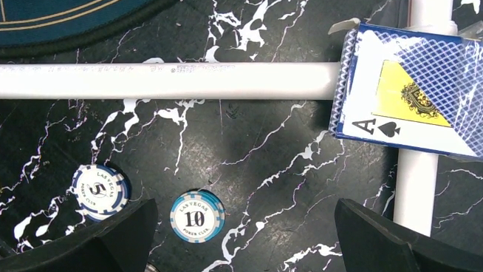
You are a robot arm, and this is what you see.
### Is the blue-backed card pack located at <425, 83> left or right of the gripper, and by how much?
Right by 103 mm

### Estimate how far from the lens the blue-backed card pack located at <425, 83> is.
About 180 mm

